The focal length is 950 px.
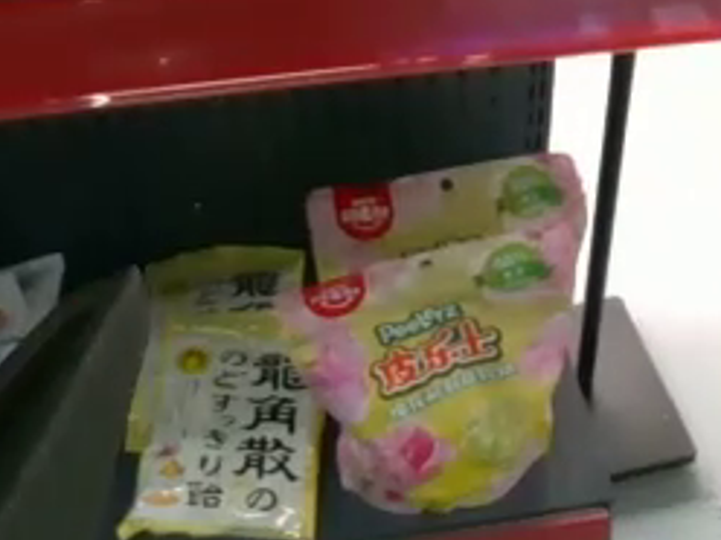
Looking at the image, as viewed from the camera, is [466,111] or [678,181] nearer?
[466,111]

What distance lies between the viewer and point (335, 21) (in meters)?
0.334

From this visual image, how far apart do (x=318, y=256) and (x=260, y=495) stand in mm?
177

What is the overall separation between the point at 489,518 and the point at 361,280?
213mm

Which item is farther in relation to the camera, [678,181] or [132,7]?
[678,181]

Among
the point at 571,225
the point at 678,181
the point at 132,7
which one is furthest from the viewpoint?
the point at 678,181

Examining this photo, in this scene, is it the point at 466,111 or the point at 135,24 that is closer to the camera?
the point at 135,24

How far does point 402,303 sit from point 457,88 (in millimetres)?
269

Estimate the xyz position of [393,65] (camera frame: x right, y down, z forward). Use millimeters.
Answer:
(13, -71, 341)

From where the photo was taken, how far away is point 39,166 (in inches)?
30.53

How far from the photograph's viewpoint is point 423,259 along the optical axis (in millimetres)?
533

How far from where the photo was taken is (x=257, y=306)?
0.768m

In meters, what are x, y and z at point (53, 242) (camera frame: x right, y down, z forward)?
(-0.250, -0.021, 0.824)

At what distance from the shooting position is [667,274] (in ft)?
4.952

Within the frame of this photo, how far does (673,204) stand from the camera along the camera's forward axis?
1.607 m

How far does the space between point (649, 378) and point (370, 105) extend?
0.756 m

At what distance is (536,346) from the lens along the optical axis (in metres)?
0.583

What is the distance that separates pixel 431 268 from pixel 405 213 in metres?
0.061

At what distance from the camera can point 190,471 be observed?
66.6 cm

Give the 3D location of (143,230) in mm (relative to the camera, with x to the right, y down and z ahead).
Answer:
(-177, -31, 826)

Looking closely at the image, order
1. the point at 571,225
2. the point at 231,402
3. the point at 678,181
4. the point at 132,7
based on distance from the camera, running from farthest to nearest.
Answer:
the point at 678,181 → the point at 231,402 → the point at 571,225 → the point at 132,7

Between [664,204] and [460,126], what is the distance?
0.935 m

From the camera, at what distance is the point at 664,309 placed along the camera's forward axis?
146.5 centimetres
